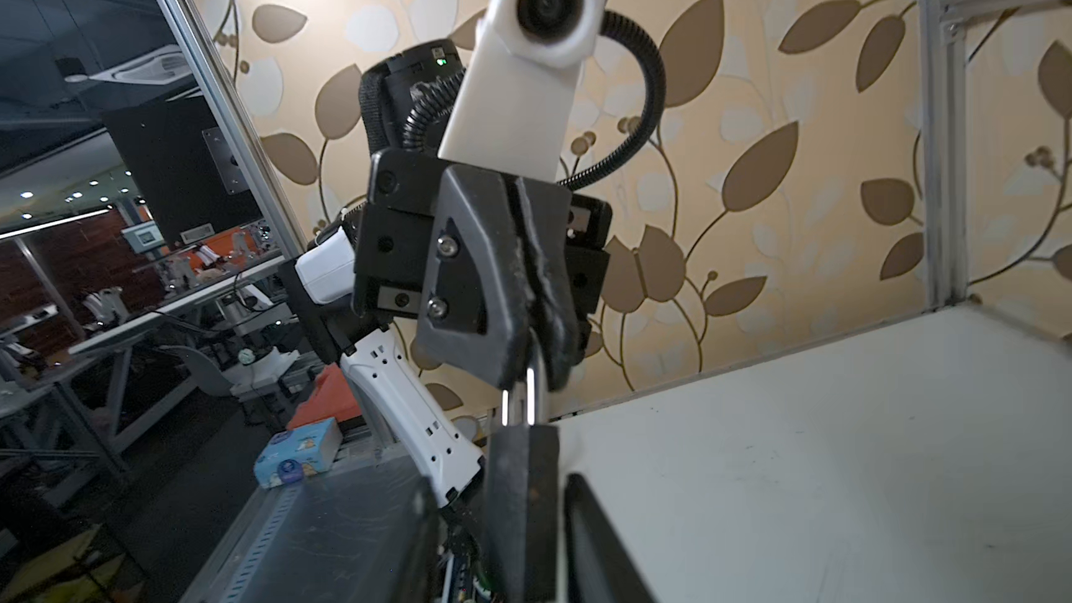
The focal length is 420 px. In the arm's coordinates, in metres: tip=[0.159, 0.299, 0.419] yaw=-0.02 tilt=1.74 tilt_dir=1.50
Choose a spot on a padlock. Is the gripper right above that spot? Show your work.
Padlock: pixel (526, 510)
Where the gripper would land: (497, 497)
Error right in the image ≈ 0.009 m
Error up in the image ≈ -0.015 m
Image right, in the arm's axes = (cos(yaw), sin(yaw)) = (cos(-0.02), sin(-0.02)) = (1.000, -0.020)
Image up, in the arm's axes = (-sin(yaw), cos(yaw)) = (0.020, 1.000)
Move = error right × image right + error up × image up = 0.009 × (1.000, -0.020) + (-0.015) × (0.020, 1.000) = (0.009, -0.015) m
Goal = tip + move = (0.159, 0.299) + (0.009, -0.015) = (0.168, 0.284) m
Length of the move = √(0.009² + (-0.015)²) = 0.017 m
Lined up (within 0.02 m)? 0.017 < 0.02, so yes
